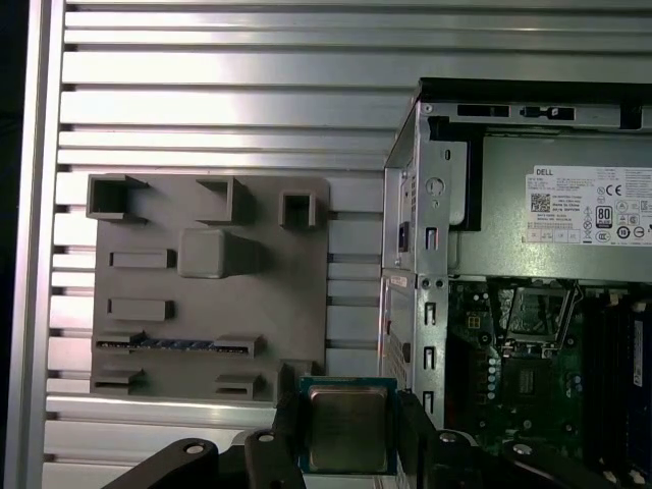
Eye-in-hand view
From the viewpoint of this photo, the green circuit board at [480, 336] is 0.35 meters away.
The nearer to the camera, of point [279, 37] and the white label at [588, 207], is the white label at [588, 207].
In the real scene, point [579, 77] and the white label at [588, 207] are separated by 0.23 meters, point to point.
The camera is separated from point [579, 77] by 0.38 meters.
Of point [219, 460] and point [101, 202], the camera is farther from point [101, 202].
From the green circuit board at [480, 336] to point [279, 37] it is 0.34 meters.
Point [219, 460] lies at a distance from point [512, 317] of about 0.31 meters.
